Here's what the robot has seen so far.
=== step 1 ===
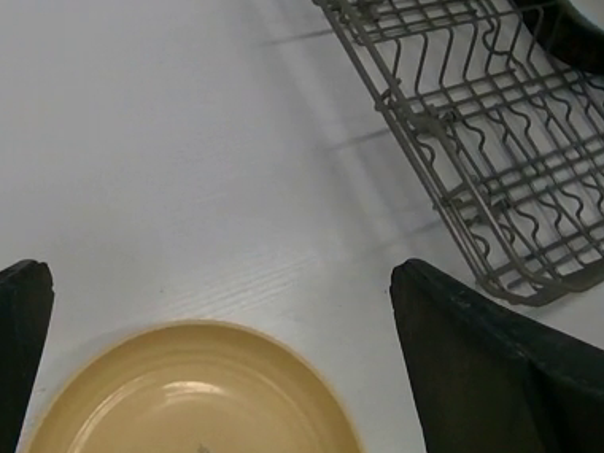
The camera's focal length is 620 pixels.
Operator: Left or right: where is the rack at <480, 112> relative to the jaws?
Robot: right
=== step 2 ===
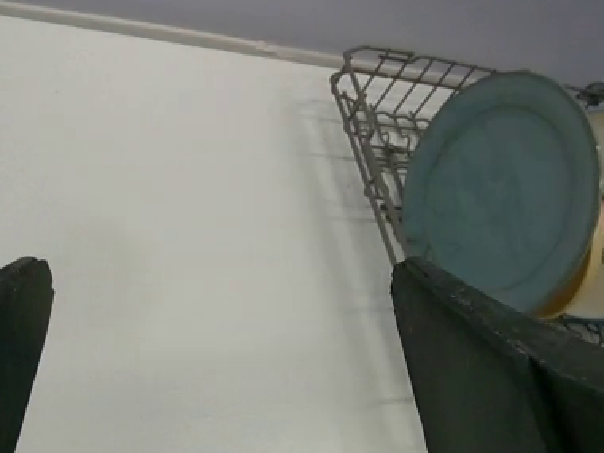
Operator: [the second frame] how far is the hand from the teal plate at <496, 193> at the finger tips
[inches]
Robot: about 17.1 inches
